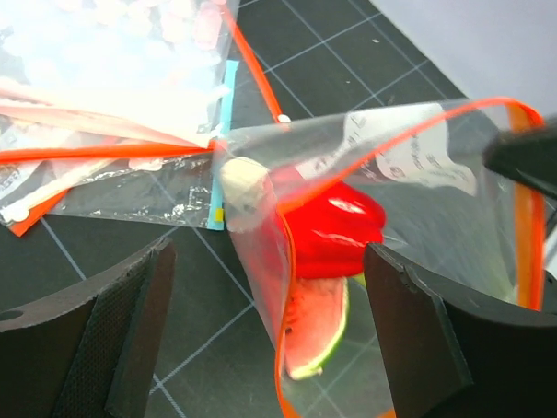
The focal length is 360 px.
the surface at (110, 238) distance from lens: 34.9 cm
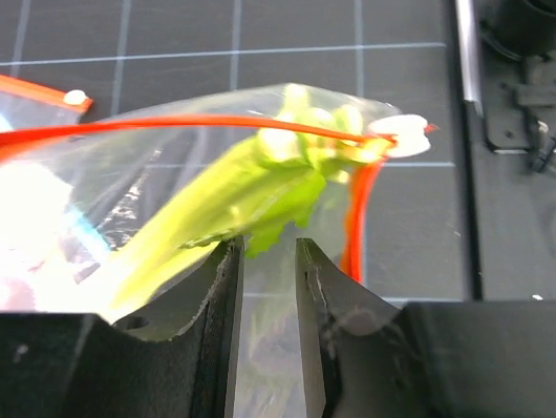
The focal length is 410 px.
the surface at (97, 104) distance from lens: 36.6 cm
